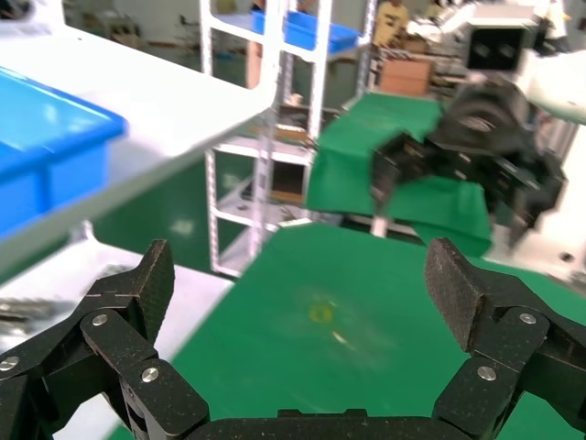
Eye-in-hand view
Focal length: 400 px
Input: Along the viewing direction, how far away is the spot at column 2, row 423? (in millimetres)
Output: Around 74 millimeters.
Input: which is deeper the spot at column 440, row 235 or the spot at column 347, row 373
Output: I think the spot at column 440, row 235.
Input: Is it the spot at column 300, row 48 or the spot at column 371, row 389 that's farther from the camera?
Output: It's the spot at column 300, row 48.
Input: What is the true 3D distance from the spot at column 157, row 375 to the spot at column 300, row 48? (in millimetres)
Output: About 1467 millimeters, straight-line.
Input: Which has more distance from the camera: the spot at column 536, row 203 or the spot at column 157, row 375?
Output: The spot at column 536, row 203 sits farther back.
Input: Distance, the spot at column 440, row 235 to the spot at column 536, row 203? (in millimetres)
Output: About 1188 millimeters, straight-line.
